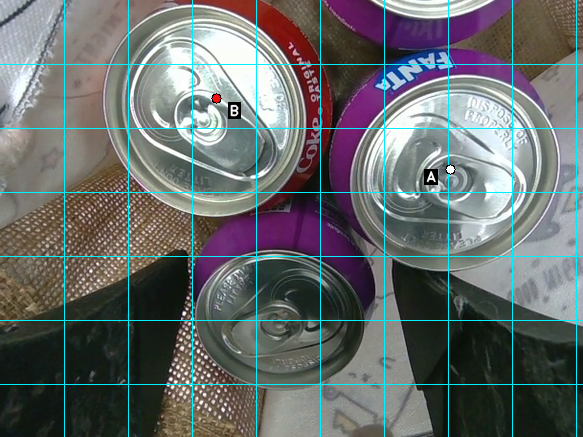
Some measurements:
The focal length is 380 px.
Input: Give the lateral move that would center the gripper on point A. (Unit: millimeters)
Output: 44 to the right
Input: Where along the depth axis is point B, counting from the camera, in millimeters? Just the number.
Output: 95
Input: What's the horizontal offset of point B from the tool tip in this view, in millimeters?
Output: 17 to the left
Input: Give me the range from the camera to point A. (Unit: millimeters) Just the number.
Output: 98
